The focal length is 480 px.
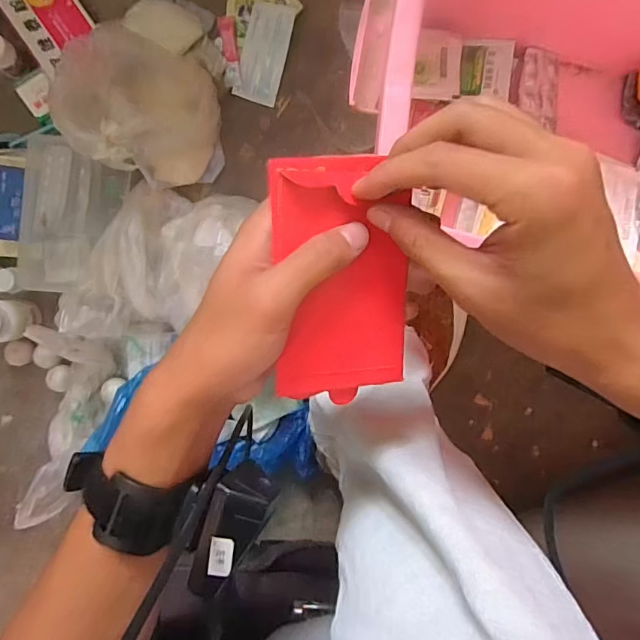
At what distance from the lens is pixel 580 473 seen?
2.065 ft

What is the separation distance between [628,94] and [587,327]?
0.516 meters

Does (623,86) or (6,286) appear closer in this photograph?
(6,286)

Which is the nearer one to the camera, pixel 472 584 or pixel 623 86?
pixel 472 584

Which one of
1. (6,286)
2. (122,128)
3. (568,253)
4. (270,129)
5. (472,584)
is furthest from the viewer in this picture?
(270,129)

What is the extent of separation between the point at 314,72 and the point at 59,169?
321 millimetres

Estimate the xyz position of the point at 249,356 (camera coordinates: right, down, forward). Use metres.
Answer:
(-0.034, 0.016, 0.226)

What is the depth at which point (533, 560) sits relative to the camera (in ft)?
0.868

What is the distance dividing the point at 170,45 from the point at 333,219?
1.410ft

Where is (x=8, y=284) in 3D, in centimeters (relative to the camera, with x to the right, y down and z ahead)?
(-34.6, -4.0, 50.9)

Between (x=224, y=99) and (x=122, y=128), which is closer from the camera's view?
(x=122, y=128)

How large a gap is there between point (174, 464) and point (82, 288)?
298 millimetres

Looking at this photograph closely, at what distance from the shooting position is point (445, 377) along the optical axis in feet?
1.962

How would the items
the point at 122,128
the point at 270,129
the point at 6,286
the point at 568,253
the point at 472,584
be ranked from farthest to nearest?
the point at 270,129, the point at 6,286, the point at 122,128, the point at 472,584, the point at 568,253

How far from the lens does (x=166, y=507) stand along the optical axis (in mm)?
255

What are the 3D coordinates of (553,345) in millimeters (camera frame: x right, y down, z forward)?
(99, 10, 209)

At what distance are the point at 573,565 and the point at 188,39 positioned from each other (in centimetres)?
71.1

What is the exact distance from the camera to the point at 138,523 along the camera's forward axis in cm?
24.6

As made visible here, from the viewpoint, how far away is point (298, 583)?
496 millimetres

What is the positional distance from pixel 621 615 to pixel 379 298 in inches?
15.41

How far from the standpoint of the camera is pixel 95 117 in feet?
1.509

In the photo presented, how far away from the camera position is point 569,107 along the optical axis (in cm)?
58.0

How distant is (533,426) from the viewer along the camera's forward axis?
2.071ft
